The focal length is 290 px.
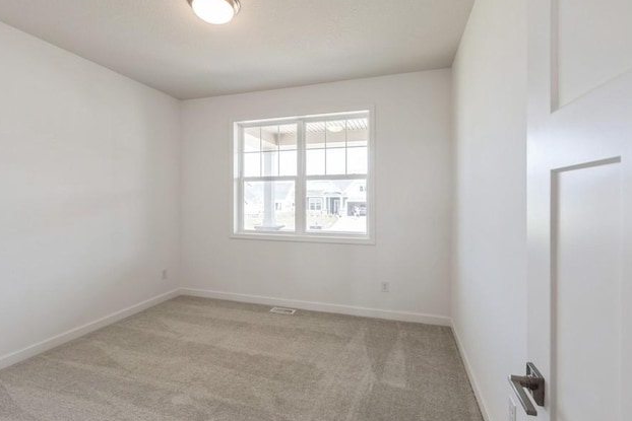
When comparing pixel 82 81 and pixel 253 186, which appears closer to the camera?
pixel 82 81

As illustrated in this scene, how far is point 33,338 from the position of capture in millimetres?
2591

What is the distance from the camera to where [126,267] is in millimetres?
3469

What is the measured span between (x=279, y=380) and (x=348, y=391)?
1.68 feet

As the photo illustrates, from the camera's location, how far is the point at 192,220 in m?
4.15

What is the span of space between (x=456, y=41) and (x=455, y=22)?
29cm

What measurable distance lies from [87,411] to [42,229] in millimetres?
1676

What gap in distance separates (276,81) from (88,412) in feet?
11.2

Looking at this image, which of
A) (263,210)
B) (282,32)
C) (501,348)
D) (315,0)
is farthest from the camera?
(263,210)

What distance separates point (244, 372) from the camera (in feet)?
7.60

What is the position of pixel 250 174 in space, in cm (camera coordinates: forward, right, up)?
(407, -91, 50)

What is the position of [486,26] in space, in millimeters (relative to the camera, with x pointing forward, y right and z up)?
(1790, 1052, 1137)

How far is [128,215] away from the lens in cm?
348

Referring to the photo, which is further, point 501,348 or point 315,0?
point 315,0

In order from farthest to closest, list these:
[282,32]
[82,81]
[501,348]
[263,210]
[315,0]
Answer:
1. [263,210]
2. [82,81]
3. [282,32]
4. [315,0]
5. [501,348]

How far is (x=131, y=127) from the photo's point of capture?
3481 mm

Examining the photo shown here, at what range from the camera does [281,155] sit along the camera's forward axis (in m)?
3.92

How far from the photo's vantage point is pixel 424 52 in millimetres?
2776

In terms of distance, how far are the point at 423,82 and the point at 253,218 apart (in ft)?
8.80

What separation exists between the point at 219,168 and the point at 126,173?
1077 millimetres

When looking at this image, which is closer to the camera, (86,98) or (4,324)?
(4,324)

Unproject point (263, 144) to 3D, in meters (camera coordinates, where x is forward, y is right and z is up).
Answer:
(4.01, -0.72, 0.91)

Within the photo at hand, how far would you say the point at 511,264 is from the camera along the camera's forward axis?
138 cm
